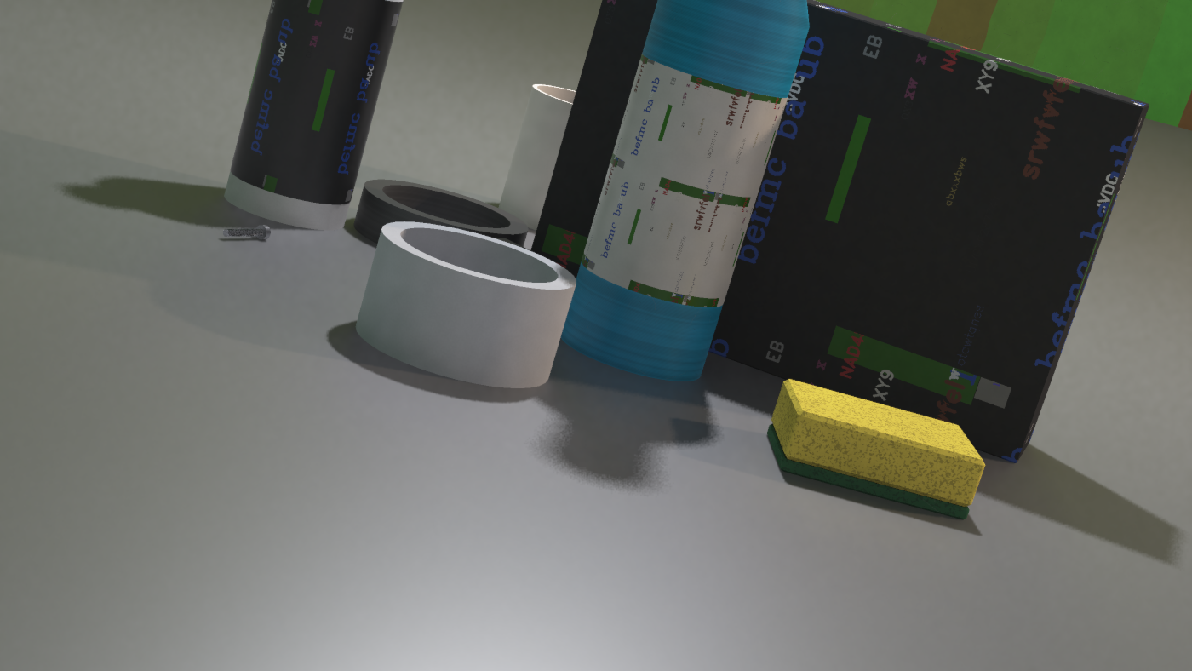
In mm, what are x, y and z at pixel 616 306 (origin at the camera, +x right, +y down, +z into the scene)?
(10, -15, 979)

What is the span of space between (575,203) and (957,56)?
0.223m

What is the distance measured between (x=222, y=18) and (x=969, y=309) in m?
0.987

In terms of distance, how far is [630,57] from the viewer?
1067 mm

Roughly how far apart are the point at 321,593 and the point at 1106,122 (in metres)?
0.546

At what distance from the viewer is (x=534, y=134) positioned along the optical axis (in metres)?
1.262

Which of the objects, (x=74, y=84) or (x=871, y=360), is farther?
(x=74, y=84)

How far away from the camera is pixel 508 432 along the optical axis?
0.827 metres

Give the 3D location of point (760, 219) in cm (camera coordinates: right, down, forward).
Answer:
(8.8, -6.2, 105.6)

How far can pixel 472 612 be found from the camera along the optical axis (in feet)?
2.067

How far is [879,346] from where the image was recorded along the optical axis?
3.428 feet

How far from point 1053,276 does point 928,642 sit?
1.108 ft

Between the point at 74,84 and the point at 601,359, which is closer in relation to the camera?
the point at 601,359

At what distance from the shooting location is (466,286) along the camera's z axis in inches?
34.32

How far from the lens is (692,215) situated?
3.166 ft

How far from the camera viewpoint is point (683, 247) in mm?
969

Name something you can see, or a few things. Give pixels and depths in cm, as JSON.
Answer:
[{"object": "bolt", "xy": [259, 232], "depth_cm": 102.5}]

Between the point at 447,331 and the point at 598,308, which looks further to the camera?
the point at 598,308
